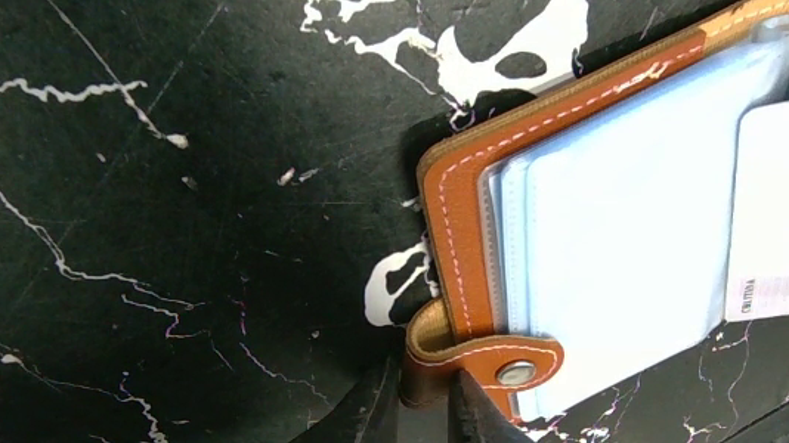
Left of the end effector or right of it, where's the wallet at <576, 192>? The wallet at <576, 192> lies to the gripper's right.
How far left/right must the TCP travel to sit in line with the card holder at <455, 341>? Compared with the fingertips, the card holder at <455, 341> sits off to the side by 0.8 cm to the right.
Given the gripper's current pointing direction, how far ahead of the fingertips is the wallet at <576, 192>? Along the tool axis, the wallet at <576, 192> sits beyond the tool tip by 0.9 cm.
